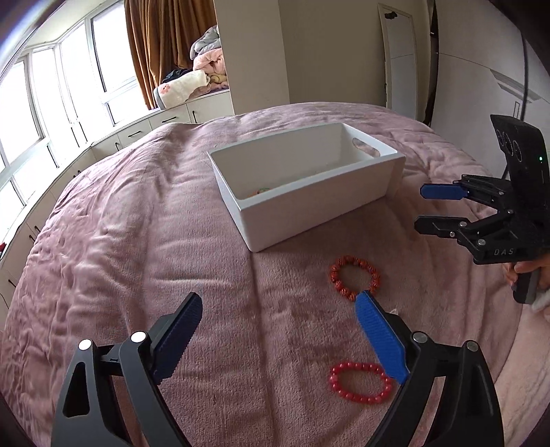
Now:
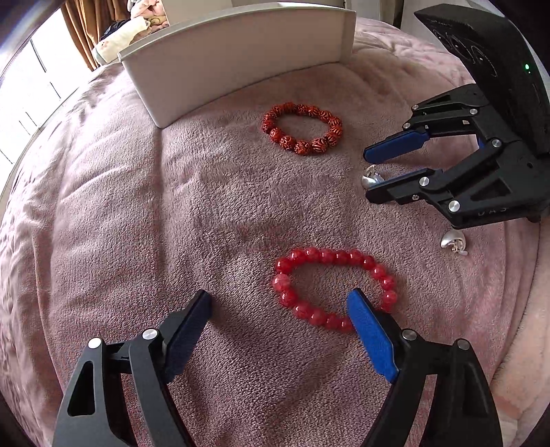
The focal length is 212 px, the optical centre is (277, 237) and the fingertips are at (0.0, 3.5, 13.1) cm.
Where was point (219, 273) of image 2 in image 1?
[301, 370]
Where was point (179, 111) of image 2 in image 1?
[269, 242]
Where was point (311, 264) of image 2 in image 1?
[349, 369]
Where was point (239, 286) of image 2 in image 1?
[311, 379]
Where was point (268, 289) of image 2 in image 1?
[326, 381]
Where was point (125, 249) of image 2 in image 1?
[238, 349]
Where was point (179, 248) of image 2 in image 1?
[277, 354]
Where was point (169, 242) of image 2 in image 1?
[269, 349]
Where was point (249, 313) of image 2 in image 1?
[315, 392]
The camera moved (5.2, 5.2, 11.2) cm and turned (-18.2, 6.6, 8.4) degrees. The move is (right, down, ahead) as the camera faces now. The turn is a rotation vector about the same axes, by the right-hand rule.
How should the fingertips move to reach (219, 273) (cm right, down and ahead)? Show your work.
In image 1: (301, 370)
Lens distortion: too large to triangulate
Depth by eye ≈ 12.1 cm
Right of the camera = (x - centre x) * depth / focal length = (219 - 277) * 12.1 / 212 = -3.3 cm
Down from the camera = (y - centre y) * depth / focal length = (273 - 237) * 12.1 / 212 = 2.1 cm
From the fingertips = (right, down, depth) - fingertips = (-3.3, 2.1, 12.1) - (0.0, 3.5, 13.1) = (-3.3, -1.4, -1.0) cm
If I closed now, would that point be between the fingertips? maybe
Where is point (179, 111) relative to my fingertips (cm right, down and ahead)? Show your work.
In image 1: (269, 242)
Lens distortion: too large to triangulate
Depth by eye ≈ 17.9 cm
Right of the camera ≈ -10.4 cm
Down from the camera ≈ -13.4 cm
From the fingertips = (right, down, depth) - fingertips = (-10.4, -13.4, 17.9) - (0.0, 3.5, 13.1) = (-10.4, -16.9, 4.8) cm
If I closed now, would that point be between the fingertips? no
